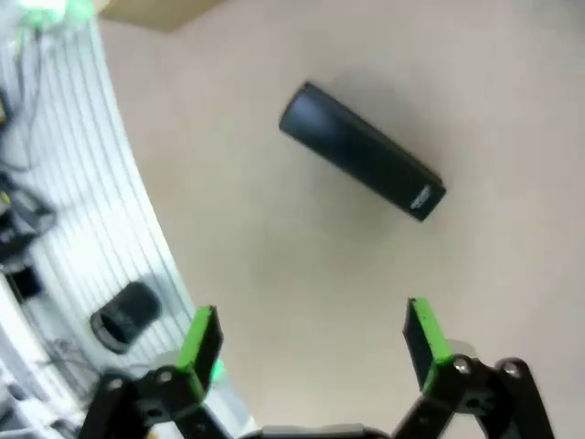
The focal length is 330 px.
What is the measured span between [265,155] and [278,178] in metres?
0.02

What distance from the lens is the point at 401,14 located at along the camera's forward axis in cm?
19.2

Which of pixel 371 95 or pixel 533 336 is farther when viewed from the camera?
pixel 533 336

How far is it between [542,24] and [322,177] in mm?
219

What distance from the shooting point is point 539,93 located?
185 mm

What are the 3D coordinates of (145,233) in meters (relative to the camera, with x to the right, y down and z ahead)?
(-0.221, 0.011, 0.470)

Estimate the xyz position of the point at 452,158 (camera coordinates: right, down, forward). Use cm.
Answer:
(11.5, -4.9, 21.9)

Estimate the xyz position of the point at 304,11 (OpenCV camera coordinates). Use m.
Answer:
(0.009, -0.154, 0.205)

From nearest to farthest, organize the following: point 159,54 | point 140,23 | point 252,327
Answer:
point 140,23, point 159,54, point 252,327

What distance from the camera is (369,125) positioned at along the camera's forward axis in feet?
0.72

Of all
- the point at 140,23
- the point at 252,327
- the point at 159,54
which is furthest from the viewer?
the point at 252,327

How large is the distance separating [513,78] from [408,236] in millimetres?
148

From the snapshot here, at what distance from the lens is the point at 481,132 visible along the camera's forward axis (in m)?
0.21

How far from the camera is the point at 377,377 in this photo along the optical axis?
30.0 centimetres

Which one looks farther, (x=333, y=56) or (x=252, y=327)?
(x=252, y=327)

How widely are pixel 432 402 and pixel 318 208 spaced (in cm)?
18.7

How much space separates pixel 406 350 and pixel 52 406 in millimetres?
832

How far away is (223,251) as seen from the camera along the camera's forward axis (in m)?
0.28

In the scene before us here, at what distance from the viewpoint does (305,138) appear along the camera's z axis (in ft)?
0.68

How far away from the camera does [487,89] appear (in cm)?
19.6

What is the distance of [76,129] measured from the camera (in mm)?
432

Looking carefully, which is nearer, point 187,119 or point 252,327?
point 187,119

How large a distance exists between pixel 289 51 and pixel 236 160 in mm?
93
